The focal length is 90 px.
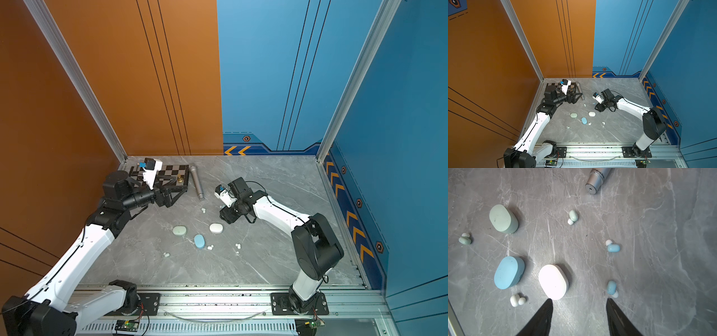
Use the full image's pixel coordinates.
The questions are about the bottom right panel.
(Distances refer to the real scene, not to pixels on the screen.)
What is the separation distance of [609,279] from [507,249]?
8.79 inches

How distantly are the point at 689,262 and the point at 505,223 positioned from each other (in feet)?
1.122

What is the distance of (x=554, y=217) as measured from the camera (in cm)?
20.2

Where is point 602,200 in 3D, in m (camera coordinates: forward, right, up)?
(0.194, 0.047, 0.094)

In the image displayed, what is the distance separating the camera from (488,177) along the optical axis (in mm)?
237

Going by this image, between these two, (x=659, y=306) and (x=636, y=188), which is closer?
(x=659, y=306)

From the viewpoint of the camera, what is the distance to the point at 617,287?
0.171 m

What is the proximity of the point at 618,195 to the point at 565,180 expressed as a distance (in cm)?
11.8

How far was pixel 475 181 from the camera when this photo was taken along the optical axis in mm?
241

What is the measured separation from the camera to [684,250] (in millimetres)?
165

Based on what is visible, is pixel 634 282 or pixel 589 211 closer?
pixel 634 282

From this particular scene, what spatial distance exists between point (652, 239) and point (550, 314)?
0.198 meters

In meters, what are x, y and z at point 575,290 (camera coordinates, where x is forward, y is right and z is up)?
(0.180, -0.008, -0.074)

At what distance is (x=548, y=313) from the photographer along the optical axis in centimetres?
8.3

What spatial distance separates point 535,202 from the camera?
0.695ft

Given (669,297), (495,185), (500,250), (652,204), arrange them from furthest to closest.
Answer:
1. (495,185)
2. (500,250)
3. (652,204)
4. (669,297)

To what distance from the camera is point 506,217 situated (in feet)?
0.615
